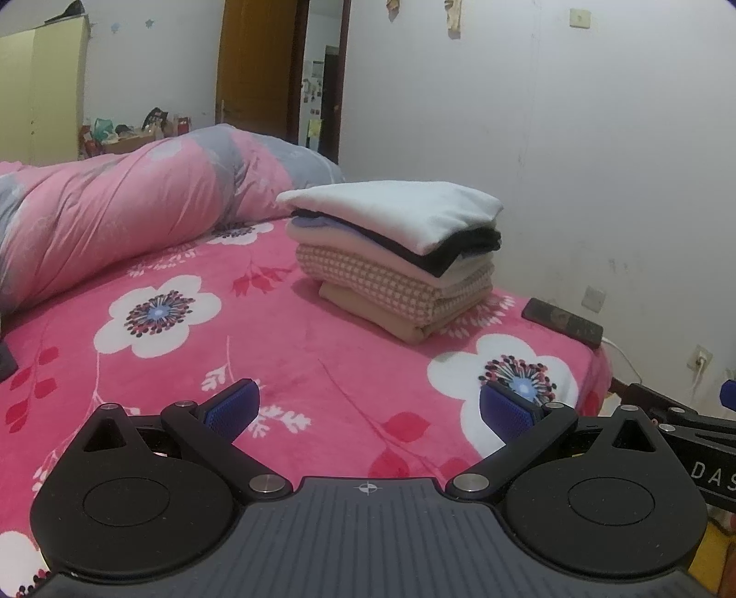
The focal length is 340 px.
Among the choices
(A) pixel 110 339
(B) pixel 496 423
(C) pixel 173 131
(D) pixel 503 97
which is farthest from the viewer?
(C) pixel 173 131

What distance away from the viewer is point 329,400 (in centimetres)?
38.1

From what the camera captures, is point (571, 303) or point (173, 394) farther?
point (571, 303)

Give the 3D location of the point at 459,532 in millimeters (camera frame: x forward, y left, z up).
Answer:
(47, -15, -39)

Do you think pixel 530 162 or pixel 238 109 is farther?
pixel 238 109

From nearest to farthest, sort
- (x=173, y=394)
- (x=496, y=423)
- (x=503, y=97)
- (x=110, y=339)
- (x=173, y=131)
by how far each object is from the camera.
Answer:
(x=496, y=423)
(x=173, y=394)
(x=110, y=339)
(x=503, y=97)
(x=173, y=131)

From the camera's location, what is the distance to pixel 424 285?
1.486 ft

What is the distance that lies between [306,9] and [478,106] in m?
1.976

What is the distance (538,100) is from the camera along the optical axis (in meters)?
1.028

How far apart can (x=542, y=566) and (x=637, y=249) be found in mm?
1276

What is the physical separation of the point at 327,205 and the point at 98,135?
7.078ft

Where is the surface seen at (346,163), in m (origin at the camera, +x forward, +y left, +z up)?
(2.009, 0.148, 0.864)

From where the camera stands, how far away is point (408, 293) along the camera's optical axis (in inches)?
18.23

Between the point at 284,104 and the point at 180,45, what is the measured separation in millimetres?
1002

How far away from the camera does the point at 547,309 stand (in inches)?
22.82

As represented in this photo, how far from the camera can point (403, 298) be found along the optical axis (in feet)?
1.527

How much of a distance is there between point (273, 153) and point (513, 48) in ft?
3.379

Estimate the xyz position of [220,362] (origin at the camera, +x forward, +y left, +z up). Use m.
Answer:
(0.427, 0.201, -0.080)

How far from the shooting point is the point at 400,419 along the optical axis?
1.179 feet

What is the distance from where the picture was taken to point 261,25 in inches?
69.47

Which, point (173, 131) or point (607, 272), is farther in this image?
point (173, 131)

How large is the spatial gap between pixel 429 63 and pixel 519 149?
63.3 centimetres

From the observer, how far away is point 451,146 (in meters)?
1.410
